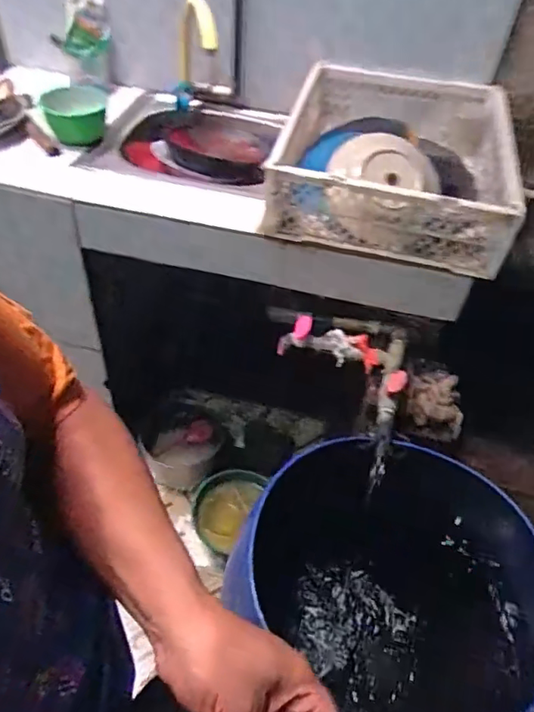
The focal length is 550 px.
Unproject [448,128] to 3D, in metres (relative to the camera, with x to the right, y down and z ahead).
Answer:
(0.388, -0.489, 1.174)

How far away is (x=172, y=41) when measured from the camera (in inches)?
47.49

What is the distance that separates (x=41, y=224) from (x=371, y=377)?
67.7 cm

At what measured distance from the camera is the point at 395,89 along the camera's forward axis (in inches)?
47.83

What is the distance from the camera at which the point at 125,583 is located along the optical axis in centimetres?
37.7

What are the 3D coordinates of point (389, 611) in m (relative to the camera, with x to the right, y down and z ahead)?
(0.210, 0.439, 0.940)

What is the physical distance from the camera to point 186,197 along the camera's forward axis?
1.022 meters

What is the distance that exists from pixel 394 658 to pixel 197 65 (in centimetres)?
123.7

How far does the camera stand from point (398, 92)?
1.221 metres

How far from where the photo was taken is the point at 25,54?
1289 mm

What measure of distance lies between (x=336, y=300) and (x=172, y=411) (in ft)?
2.626

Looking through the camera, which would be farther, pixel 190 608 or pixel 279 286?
pixel 279 286

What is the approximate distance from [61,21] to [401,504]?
3.952ft

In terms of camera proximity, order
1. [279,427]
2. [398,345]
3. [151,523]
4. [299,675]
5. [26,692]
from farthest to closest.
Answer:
[279,427]
[398,345]
[151,523]
[299,675]
[26,692]

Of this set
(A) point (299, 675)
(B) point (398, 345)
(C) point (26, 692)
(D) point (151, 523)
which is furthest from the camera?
(B) point (398, 345)

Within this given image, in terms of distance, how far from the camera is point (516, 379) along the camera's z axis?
1.652m

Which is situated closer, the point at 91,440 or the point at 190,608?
the point at 190,608

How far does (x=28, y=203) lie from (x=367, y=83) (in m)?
0.777

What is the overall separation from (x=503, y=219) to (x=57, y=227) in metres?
0.783

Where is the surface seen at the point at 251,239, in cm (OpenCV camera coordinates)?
(-2.8, -20.8, 97.4)

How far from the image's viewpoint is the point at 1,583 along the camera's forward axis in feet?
1.042

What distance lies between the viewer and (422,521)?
1058mm

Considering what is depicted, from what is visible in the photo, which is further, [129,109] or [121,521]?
[129,109]
